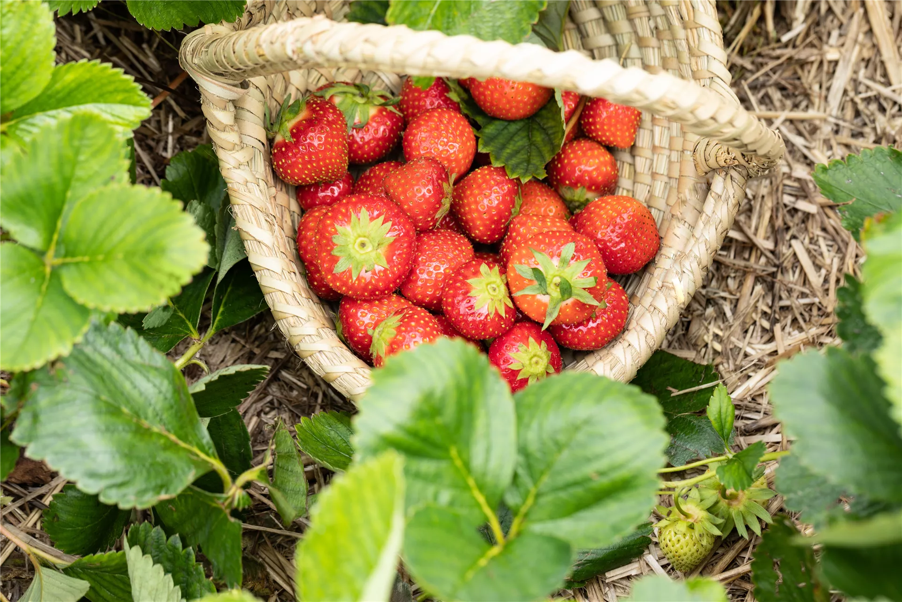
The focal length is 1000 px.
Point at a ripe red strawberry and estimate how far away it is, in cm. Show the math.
Pixel: (365, 245)
Edges: (361, 298), (369, 196)
Span in pixels = √((369 - 361)² + (298 - 196)²) = 102 px
Physical span ≈ 4.1 cm
Distance from the camera = focal length · physical span / span in pixels = 1000 · 4.1 / 102 = 40.2 cm
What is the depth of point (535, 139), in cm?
43.9
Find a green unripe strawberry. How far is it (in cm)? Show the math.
Pixel: (687, 534)
Edges: (680, 570), (693, 500)
Span in pixels = √((693 - 680)² + (570 - 500)²) = 71 px
Physical span ≈ 2.8 cm
Distance from the camera = focal length · physical span / span in pixels = 1000 · 2.8 / 71 = 39.4 cm
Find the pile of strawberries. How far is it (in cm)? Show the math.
Pixel: (462, 222)
Edges: (273, 165), (639, 268)
Span in pixels = √((639 - 273)² + (268 - 165)²) = 380 px
Physical span ≈ 15.8 cm
Distance from the camera = focal length · physical span / span in pixels = 1000 · 15.8 / 380 = 41.6 cm
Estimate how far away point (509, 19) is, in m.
0.363
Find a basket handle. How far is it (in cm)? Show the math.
Pixel: (482, 60)
Edges: (193, 33), (779, 137)
Span in pixels = √((779 - 193)² + (137 - 33)²) = 595 px
Physical span ≈ 19.1 cm
Distance from the camera = focal length · physical span / span in pixels = 1000 · 19.1 / 595 = 32.1 cm
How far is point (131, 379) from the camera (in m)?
0.303
